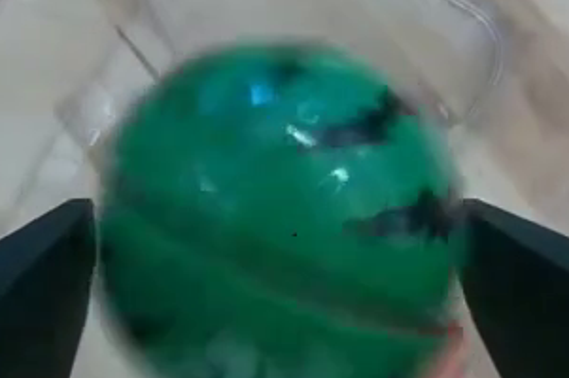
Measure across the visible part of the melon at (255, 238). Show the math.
Physical size: about 5.9 cm
Edge pixels: (99, 238), (462, 238)
Apparent size = 462 - 99 = 363 px
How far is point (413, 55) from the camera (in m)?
0.25
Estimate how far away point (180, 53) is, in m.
0.26
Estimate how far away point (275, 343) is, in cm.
8.9
